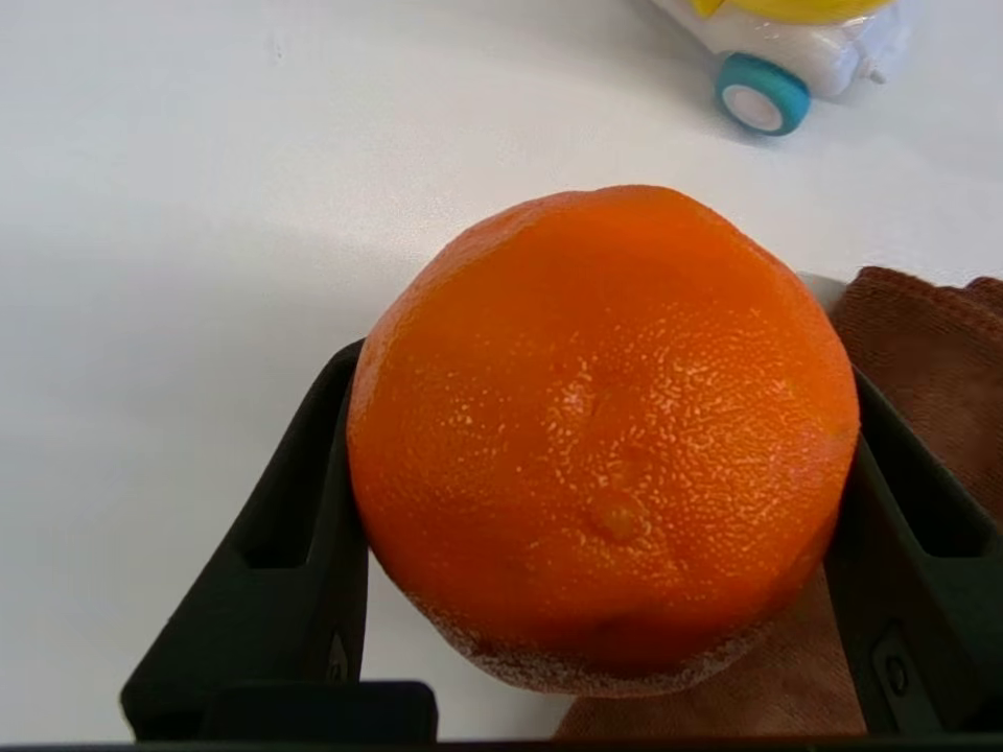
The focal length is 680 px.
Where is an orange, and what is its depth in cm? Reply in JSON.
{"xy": [603, 438], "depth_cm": 7.3}
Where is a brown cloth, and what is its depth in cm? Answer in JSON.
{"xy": [988, 398], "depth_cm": 15.2}
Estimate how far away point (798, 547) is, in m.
0.080
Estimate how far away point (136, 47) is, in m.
0.172
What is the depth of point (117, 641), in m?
0.182
